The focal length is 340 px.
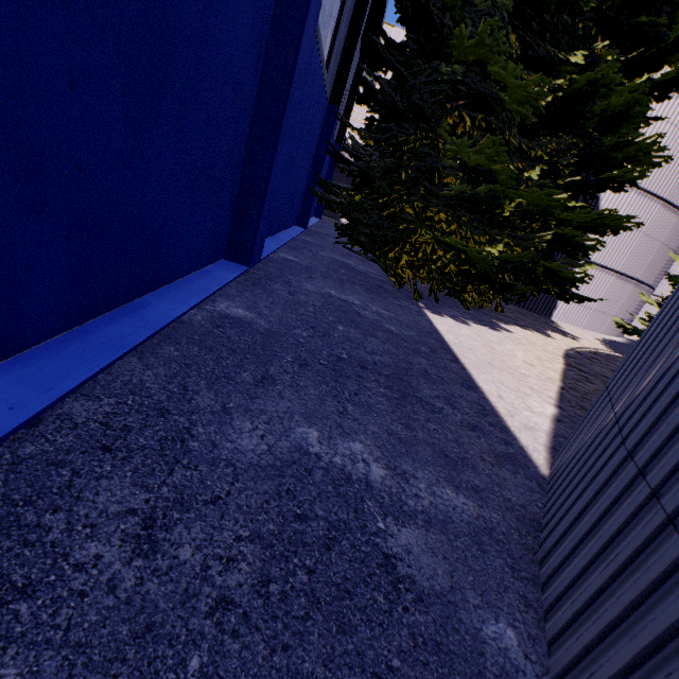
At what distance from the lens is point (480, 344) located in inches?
280

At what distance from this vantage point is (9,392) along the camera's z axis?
209 cm

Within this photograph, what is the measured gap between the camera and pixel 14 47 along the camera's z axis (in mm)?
1764

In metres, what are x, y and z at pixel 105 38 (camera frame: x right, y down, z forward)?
(-1.59, -2.04, 2.30)

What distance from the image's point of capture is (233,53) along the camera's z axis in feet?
13.9

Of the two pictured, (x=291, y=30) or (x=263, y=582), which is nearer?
(x=263, y=582)

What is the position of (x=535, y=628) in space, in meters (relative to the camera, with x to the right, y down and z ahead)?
(1.07, 1.58, 1.86)

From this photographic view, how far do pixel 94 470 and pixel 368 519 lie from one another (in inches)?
63.4

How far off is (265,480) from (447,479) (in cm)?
150

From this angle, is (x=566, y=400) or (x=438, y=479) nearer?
(x=438, y=479)

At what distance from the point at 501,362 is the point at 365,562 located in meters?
5.42

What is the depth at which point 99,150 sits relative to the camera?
8.37 ft

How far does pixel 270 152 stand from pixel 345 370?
4177 millimetres

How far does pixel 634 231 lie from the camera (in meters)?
14.3

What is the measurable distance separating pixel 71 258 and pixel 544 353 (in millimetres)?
9139

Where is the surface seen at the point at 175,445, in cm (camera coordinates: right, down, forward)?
(-106, 68, 219)

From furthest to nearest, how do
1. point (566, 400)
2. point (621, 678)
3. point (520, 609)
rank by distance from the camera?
point (566, 400)
point (520, 609)
point (621, 678)

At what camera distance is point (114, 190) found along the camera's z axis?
9.35 ft

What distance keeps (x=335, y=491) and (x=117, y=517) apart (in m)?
1.23

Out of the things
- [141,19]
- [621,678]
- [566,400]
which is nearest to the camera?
[621,678]

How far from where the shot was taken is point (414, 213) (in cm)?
843

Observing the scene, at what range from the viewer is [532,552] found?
235cm

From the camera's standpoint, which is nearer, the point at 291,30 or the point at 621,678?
the point at 621,678
